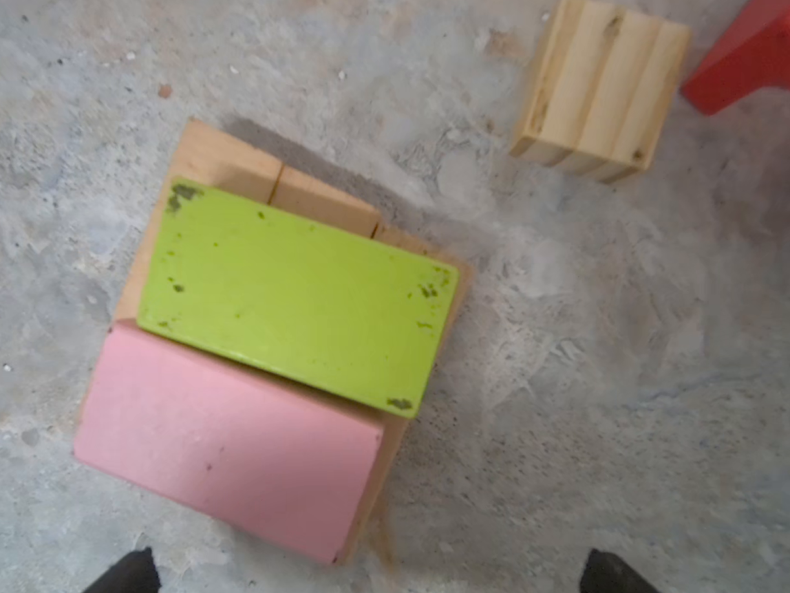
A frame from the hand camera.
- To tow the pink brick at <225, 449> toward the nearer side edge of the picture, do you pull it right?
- no
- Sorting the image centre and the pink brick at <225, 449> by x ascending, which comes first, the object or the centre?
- the object
